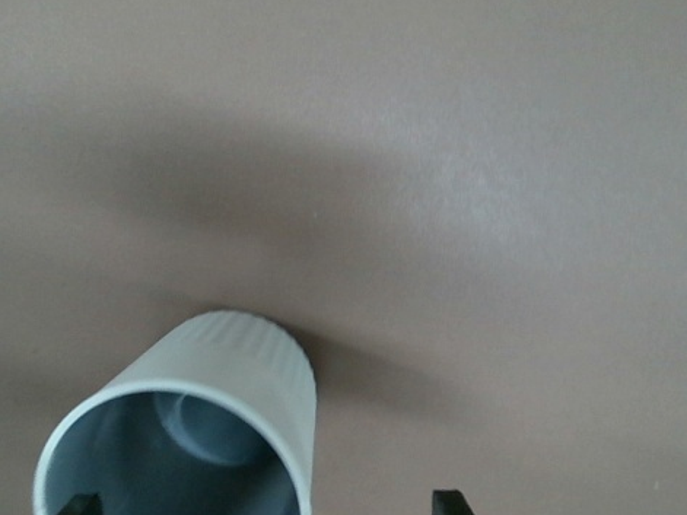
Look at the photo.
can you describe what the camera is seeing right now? a pale cup stands on a plain brownish surface, near the bottom left of the view. soft shadows fall around it, and there's a faint shiny patch on the surface. two dark gripper tips poke in at the bottom edge.
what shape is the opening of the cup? round, like a circle
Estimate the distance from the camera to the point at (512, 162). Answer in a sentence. The estimated depth of the point at (512, 162) from the camera is 23 cm.
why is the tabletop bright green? it isn't green, the surface is a plain brownish-grey.
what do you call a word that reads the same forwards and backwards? a palindrome
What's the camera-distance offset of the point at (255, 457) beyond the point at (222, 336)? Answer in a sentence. The depth of the point at (255, 457) exceeds that of the point at (222, 336) by 4 cm.
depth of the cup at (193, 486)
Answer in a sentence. The cup at (193, 486) appears at a camera distance of 22 cm.
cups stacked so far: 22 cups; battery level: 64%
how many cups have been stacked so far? 22 cups
